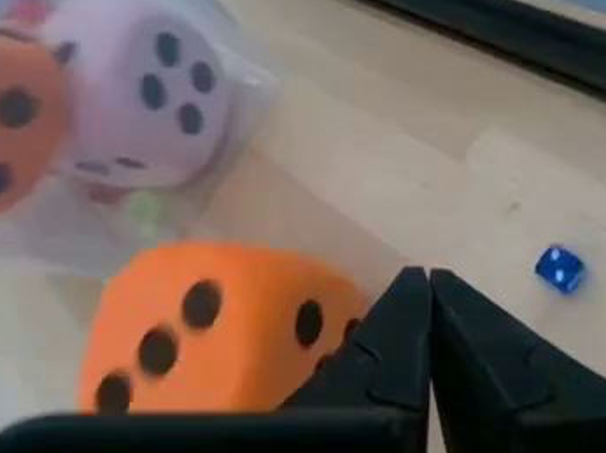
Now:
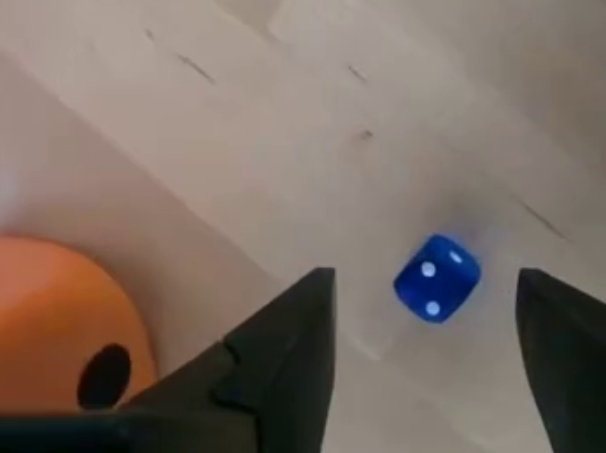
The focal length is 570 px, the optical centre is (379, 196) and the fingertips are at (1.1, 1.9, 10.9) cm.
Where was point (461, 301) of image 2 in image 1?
[576, 273]
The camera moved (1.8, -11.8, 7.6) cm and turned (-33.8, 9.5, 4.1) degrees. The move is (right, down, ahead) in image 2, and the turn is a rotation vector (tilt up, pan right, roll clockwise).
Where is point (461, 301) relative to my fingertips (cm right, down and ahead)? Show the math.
Same point in image 1: (576, 273)
Lens distortion: small
With the camera's turn undone = (576, 273) rotated by (33.8, -9.5, -4.1) degrees = (480, -92)
Shift in y = -92 - 301 = -393 px
Pixels from centre = -92 - 196 = -288 px
Depth = (focal length × move down - pixels from centre × move ahead) / shift = (570 × (-11.8) - (-288) × 7.6) / (-393) = (-6726 - (-2188.8)) / (-393) = -4537.2 / (-393) = 11.5 cm
Right of the camera = (x - centre x) × depth / focal length = (461 - 379) × 11.5 / 570 = 1.7 cm
Down from the camera = (y - centre y) × depth / focal length = (301 - 196) × 11.5 / 570 = 2.1 cm
Offset = (right, down, depth) - fingertips = (1.7, 2.1, 11.5) - (1.1, 1.9, 10.9) = (0.6, 0.2, 0.6) cm
Between the fingers? maybe
